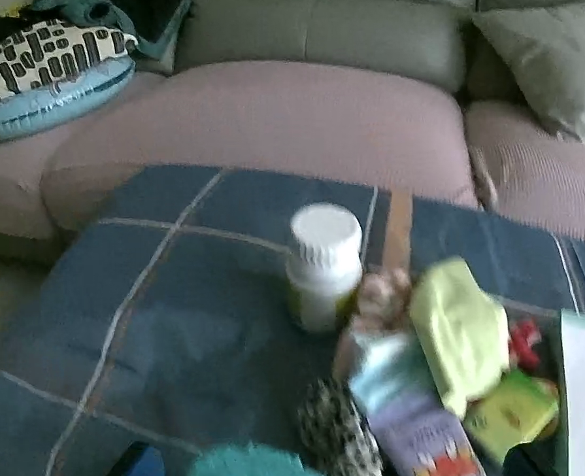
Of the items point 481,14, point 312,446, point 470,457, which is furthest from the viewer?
point 481,14

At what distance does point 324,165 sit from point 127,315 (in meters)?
0.328

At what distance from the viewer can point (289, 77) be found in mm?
831

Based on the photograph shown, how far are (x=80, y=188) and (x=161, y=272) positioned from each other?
39.1 centimetres

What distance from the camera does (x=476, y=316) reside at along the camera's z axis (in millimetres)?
265

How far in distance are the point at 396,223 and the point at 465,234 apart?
0.078m

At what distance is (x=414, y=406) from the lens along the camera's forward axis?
0.224 metres

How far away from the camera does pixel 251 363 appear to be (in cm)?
29.7

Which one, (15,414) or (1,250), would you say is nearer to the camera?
(15,414)

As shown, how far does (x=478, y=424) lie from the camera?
232 mm

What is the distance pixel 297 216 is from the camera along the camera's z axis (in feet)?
0.949

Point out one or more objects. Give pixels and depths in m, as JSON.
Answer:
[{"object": "wipes pack", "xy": [437, 470], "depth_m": 0.192}, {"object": "white bottle", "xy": [325, 273], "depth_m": 0.280}, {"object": "blue plaid cloth", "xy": [174, 353], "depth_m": 0.304}]

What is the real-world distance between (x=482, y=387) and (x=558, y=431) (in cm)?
7.9

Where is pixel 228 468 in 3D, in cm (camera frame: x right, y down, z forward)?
(-3.3, 10.8, 16.7)

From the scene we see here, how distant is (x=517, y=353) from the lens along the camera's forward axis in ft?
0.912

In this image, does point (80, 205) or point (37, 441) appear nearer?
point (37, 441)

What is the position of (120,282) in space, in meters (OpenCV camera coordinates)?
(-0.165, 0.036, 0.360)

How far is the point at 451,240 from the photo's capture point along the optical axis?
1.315 ft
